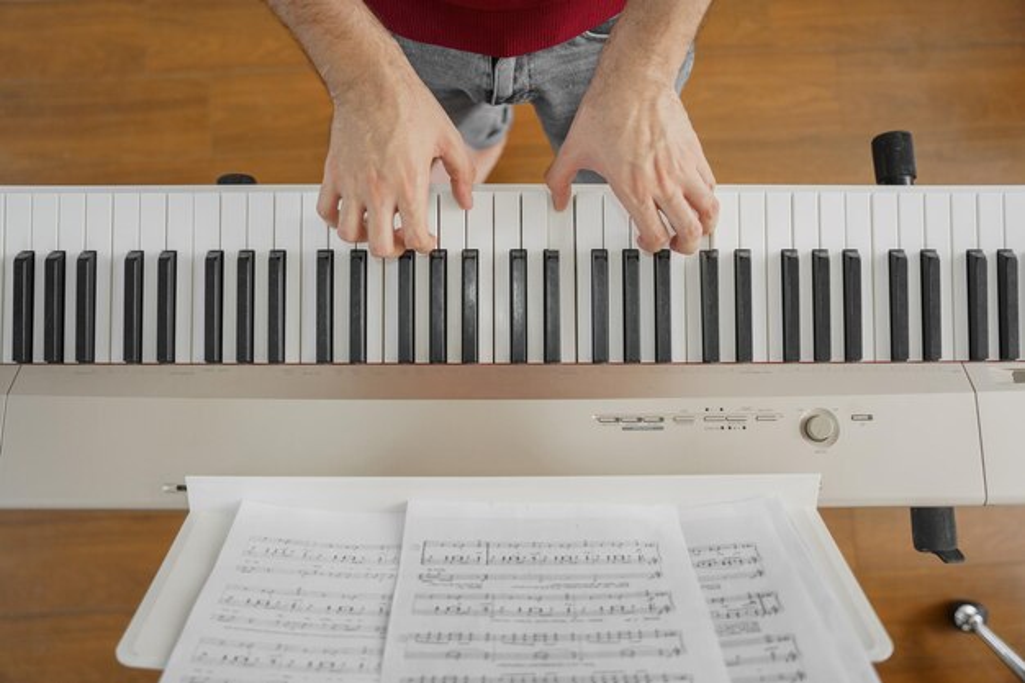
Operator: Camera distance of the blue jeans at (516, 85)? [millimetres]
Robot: I'd estimate 1092 millimetres.
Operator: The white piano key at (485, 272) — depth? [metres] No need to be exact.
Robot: Roughly 0.97 metres from the viewpoint.
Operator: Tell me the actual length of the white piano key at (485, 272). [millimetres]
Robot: close to 146 millimetres
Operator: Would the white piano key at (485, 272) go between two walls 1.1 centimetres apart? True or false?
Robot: false
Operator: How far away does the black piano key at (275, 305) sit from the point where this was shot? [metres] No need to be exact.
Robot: Close to 0.97 metres.
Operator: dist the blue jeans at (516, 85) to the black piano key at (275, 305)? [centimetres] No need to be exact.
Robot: Roughly 32 centimetres in a straight line.
